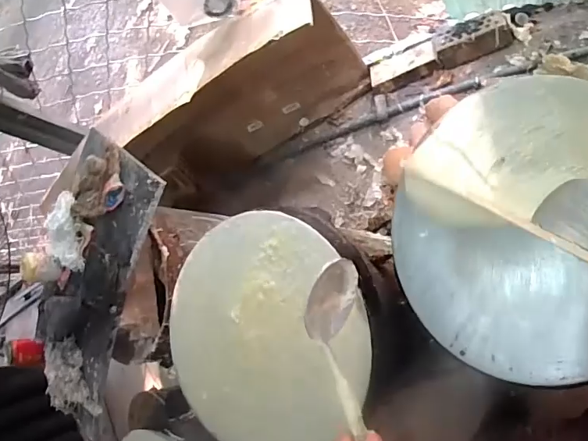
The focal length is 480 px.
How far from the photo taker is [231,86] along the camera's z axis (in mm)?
1618

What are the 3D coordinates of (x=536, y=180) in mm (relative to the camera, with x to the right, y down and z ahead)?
(279, -53, 513)

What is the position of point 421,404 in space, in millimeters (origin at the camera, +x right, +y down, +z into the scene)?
(354, 539, 1299)

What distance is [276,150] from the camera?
1688 mm

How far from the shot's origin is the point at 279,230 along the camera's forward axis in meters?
0.713

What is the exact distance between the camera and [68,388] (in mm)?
948

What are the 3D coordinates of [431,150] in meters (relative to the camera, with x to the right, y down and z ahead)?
(0.174, -0.092, 0.599)

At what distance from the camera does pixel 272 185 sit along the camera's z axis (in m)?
1.701

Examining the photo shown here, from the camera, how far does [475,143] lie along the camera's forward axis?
0.576 m

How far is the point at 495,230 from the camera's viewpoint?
534 millimetres

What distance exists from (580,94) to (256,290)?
1.722 feet

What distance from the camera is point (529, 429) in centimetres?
108.8

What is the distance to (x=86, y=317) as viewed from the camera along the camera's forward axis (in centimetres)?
98.1

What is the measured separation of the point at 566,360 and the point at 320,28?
4.151ft

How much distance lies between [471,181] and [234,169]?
50.77 inches

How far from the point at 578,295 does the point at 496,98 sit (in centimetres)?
27.4
